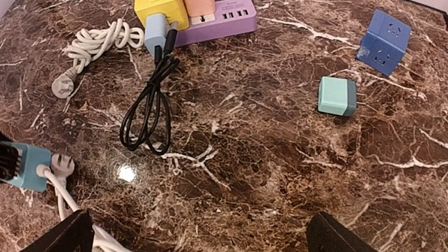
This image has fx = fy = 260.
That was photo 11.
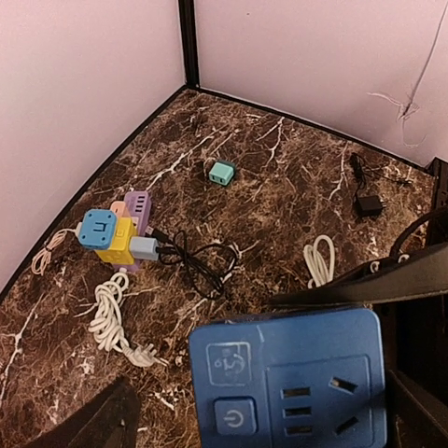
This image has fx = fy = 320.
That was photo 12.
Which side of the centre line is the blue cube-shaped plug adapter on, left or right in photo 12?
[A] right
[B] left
A
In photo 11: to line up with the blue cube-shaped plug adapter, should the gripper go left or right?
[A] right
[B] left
B
